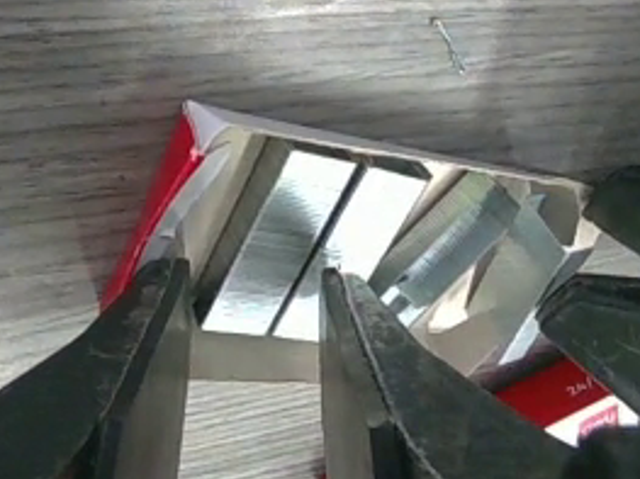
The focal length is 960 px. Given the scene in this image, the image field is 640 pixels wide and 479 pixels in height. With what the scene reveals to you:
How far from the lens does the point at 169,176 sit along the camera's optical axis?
13.7 centimetres

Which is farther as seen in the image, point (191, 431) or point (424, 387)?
point (191, 431)

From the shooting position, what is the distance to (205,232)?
0.15 metres

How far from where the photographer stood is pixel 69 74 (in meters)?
0.12

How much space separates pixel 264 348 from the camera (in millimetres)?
165

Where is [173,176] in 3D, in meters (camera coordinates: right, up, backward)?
(-0.021, 0.009, -0.136)

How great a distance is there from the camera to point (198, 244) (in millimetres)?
148

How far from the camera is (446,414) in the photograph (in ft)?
0.29

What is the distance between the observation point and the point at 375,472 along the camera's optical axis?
0.245ft

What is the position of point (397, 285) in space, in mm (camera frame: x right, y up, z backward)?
(14, -8, -172)

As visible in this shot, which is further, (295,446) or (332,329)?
(295,446)

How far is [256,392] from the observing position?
17.7 centimetres

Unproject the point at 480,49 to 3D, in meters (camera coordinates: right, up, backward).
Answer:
(0.025, 0.030, -0.149)

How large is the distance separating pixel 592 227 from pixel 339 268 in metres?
0.06

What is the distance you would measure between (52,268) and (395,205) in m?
0.06

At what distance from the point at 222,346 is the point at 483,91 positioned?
0.197ft

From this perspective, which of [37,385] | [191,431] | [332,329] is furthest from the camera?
[191,431]

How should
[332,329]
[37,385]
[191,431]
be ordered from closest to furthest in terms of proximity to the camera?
[37,385] < [332,329] < [191,431]

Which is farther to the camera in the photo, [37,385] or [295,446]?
[295,446]

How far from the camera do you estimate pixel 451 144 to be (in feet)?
0.52

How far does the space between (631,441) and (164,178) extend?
108 mm

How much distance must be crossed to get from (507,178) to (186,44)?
0.07 metres

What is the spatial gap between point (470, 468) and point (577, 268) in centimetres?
12.5
